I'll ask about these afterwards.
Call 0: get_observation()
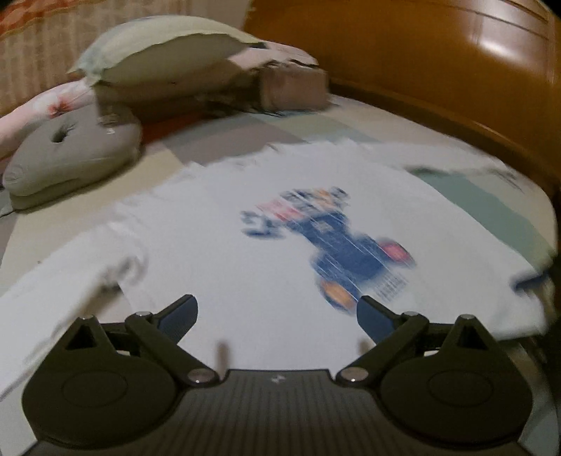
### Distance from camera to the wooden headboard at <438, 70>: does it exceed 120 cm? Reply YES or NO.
NO.

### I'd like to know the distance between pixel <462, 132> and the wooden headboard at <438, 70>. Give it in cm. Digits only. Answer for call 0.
21.6

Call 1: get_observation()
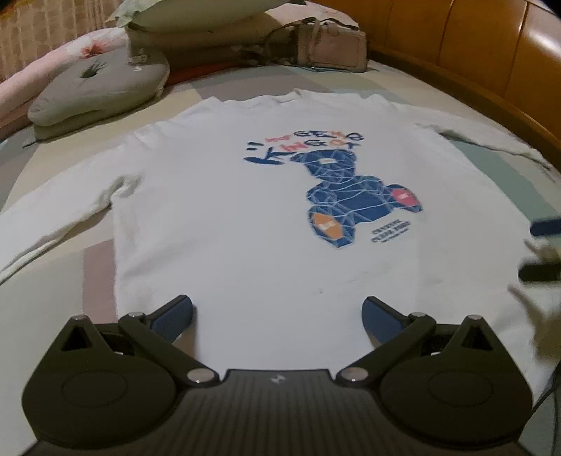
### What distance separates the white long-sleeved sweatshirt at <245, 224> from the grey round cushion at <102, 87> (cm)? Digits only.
40.5

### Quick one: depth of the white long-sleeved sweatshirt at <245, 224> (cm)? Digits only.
19.2

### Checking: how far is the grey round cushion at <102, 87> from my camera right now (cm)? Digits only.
32.8

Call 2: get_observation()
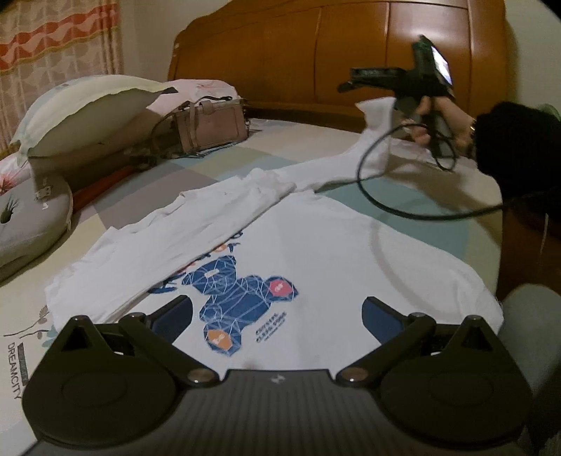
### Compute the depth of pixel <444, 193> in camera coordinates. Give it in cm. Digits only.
40.1

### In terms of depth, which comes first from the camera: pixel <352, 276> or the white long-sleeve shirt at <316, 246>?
pixel <352, 276>

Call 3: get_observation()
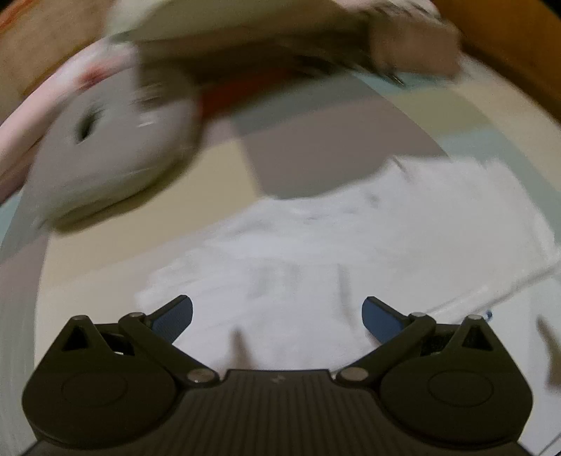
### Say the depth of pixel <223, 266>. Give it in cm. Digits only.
22.0

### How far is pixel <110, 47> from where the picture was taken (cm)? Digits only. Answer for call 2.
145.7

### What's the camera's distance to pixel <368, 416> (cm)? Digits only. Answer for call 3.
4.4

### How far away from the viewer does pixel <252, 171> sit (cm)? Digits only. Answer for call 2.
50.5

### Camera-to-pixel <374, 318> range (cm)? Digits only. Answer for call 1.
12.4

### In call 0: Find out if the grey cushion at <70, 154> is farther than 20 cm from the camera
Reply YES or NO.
YES.

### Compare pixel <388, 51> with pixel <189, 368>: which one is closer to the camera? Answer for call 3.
pixel <189, 368>

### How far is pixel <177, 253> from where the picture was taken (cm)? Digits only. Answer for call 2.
32.8

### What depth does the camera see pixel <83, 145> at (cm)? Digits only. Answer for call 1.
30.3

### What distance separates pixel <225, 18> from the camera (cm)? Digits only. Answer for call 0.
162.6

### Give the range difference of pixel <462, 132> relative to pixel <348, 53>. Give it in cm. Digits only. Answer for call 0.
-22.1

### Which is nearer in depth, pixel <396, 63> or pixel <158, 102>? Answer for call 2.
pixel <396, 63>

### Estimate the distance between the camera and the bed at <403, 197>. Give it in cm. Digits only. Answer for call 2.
40.0

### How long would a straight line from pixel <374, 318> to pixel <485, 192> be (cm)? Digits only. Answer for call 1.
24.3

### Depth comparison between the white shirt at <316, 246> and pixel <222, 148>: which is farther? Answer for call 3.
pixel <222, 148>

